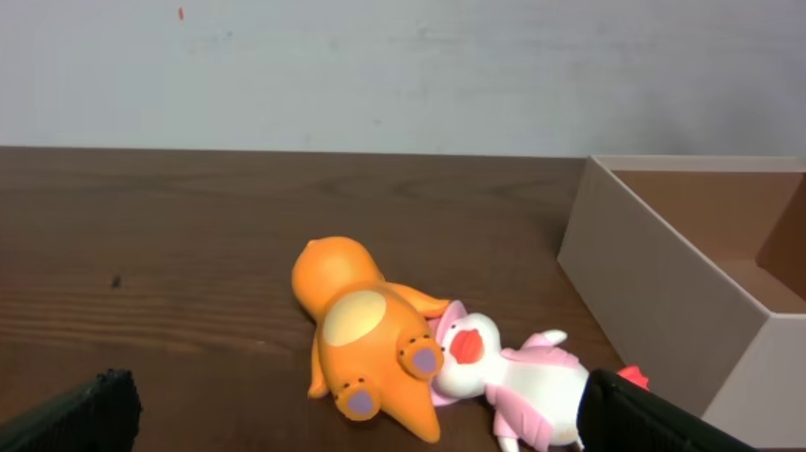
The white duck toy located at (530, 379) lies to the gripper's right.
Distance from the fingertips to the orange toy located at (378, 358): 15.3cm.
Counting only the direction the gripper points, the white duck toy located at (530, 379) is ahead of the jaw tips by 12.3cm.
